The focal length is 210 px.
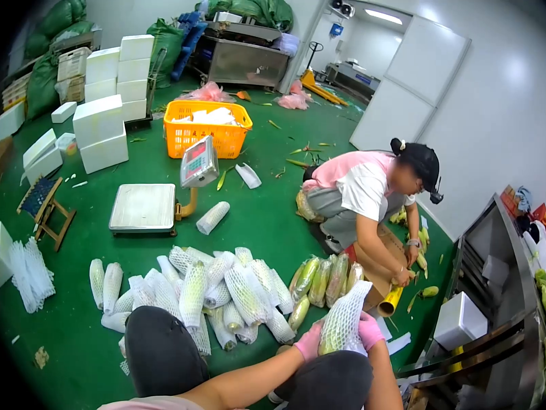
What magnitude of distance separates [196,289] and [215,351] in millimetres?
294

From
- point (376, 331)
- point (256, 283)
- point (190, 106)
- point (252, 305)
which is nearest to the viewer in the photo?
point (376, 331)

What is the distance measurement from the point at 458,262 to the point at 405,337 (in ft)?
2.994

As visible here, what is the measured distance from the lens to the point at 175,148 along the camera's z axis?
1.286 meters

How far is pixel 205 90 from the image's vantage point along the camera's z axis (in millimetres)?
2082

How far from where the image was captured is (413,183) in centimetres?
73.5

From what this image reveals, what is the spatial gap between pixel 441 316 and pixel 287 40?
3.611m

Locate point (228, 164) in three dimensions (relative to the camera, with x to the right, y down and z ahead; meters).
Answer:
(-0.314, -0.282, 1.444)

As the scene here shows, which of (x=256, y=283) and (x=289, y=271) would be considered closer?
(x=256, y=283)

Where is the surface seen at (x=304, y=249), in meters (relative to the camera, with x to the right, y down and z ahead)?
(0.169, 0.237, 1.099)

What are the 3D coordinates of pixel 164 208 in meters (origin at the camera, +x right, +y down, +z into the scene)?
(-0.520, 0.020, 0.912)

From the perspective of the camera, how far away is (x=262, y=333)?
0.716 meters

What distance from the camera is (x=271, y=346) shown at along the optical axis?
2.254 ft

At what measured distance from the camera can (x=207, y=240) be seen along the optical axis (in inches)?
38.16

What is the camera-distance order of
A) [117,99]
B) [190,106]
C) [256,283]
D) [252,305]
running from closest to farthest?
[252,305]
[256,283]
[117,99]
[190,106]

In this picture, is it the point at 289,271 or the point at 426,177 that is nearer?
the point at 426,177

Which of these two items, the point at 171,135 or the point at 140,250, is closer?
the point at 140,250

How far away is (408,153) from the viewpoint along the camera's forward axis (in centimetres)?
75.5

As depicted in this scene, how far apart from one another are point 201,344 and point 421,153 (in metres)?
1.133

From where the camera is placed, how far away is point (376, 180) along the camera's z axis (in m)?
0.782

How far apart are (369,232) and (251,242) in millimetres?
560

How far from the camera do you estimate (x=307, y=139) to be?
221.3 cm

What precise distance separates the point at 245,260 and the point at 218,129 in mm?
848
